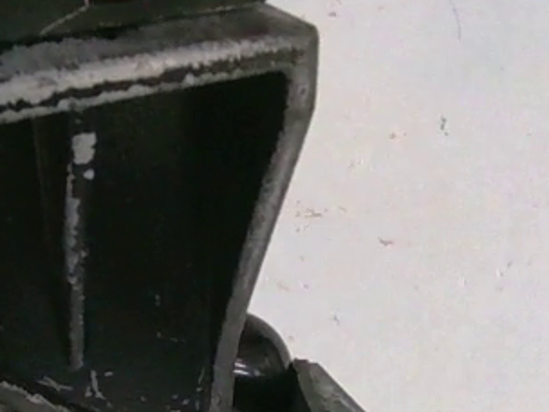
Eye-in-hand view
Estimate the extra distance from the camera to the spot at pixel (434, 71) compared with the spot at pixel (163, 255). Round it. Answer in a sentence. The spot at pixel (434, 71) is more remote from the camera than the spot at pixel (163, 255) by 0.20 m.
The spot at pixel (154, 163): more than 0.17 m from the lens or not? no
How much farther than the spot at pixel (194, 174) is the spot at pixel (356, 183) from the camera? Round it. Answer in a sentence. Along the depth axis, the spot at pixel (356, 183) lies beyond the spot at pixel (194, 174) by 0.21 m.
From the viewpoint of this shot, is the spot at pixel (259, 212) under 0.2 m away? yes
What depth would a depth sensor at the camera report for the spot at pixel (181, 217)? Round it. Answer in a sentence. The range from the camera to the spot at pixel (181, 217) is 0.10 m.
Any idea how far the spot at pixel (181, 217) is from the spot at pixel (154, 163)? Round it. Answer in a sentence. A string stretched from the spot at pixel (181, 217) to the spot at pixel (154, 163) would measure 0.01 m.
